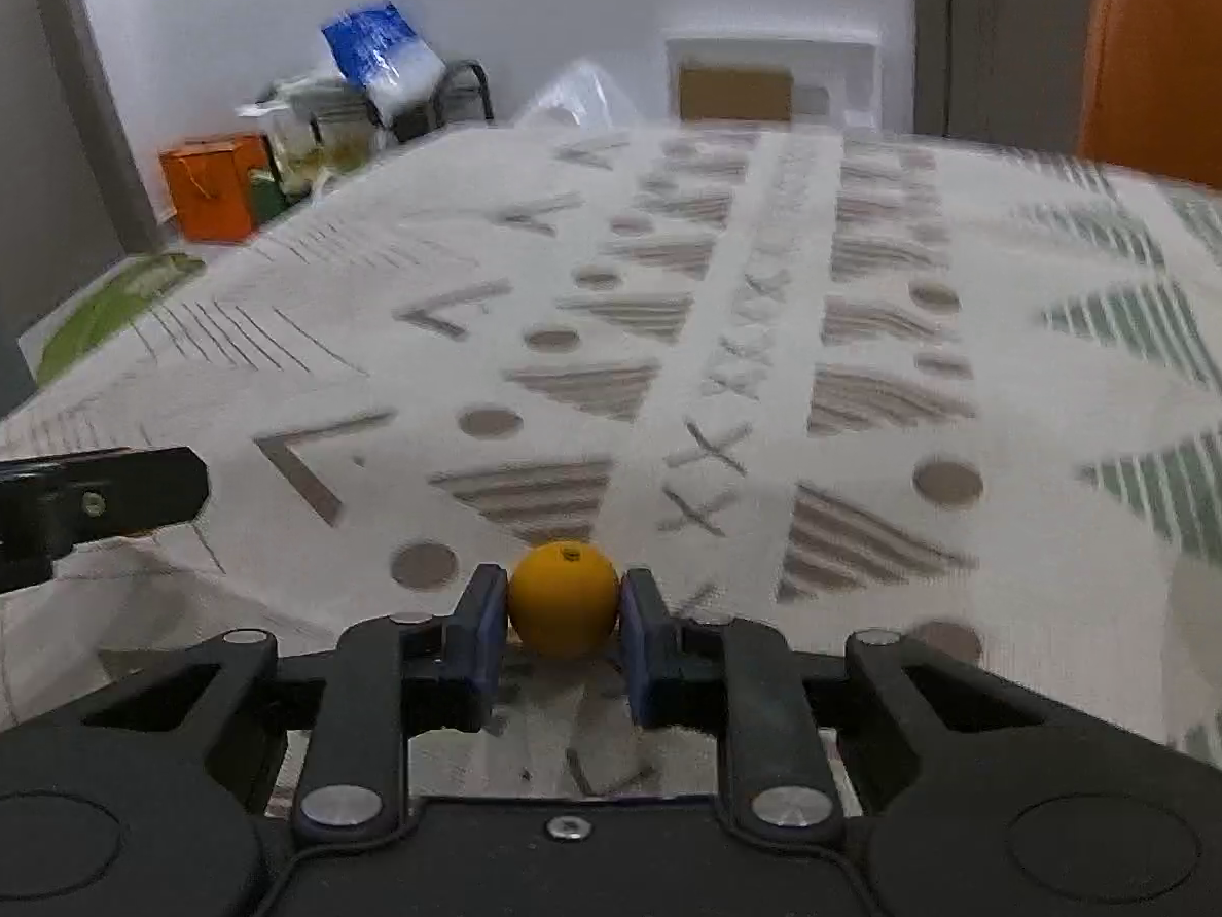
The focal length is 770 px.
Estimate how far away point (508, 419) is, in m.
0.217
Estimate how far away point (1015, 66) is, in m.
1.211
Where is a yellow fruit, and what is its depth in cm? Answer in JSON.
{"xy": [561, 592], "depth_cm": 13.2}
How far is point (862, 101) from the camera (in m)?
1.392
